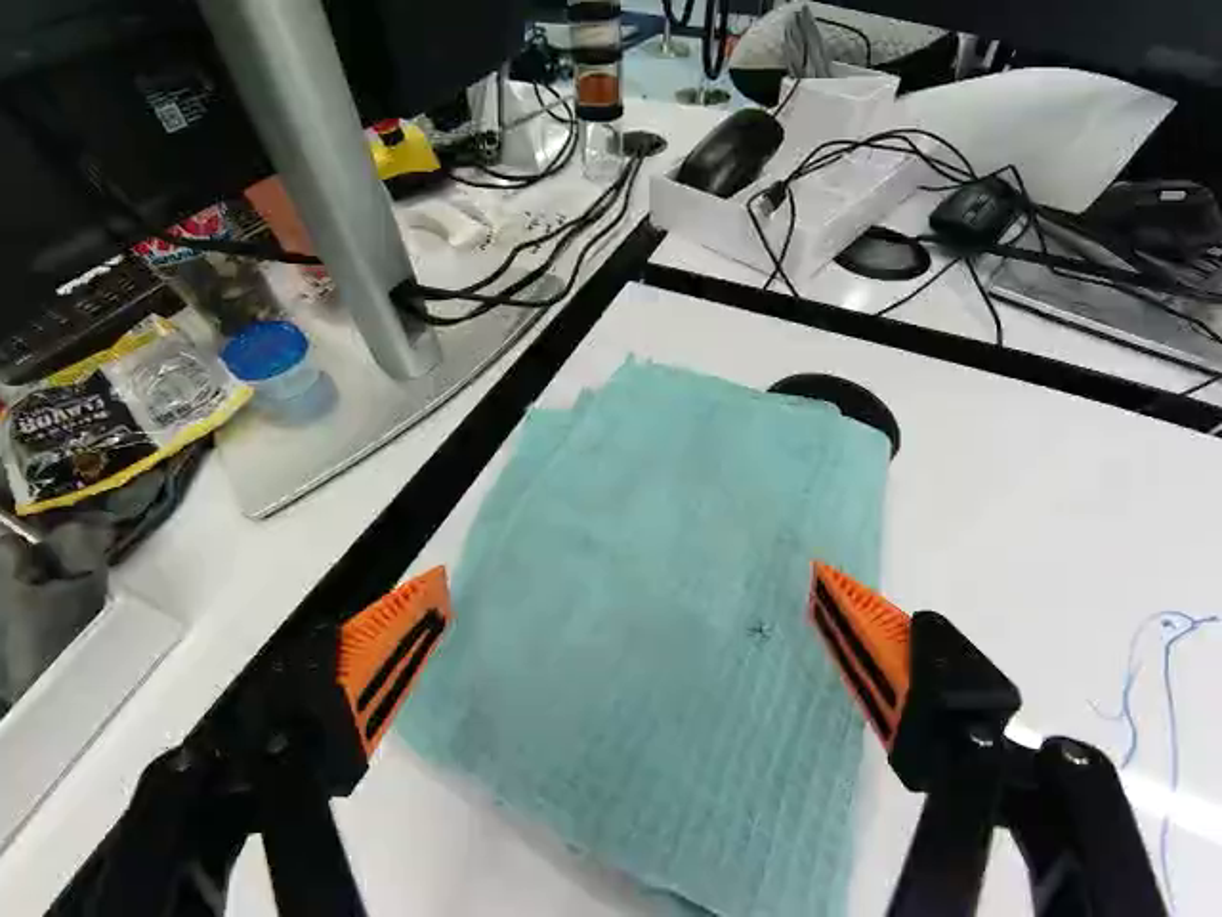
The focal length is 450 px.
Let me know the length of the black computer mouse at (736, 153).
8.8 centimetres.
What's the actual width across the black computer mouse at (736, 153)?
5.6 centimetres.
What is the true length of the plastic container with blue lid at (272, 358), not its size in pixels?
8.8 centimetres.
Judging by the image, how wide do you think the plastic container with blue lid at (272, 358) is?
4.8 centimetres.
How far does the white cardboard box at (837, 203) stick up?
9.6 centimetres.
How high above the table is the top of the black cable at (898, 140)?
7.4 centimetres.
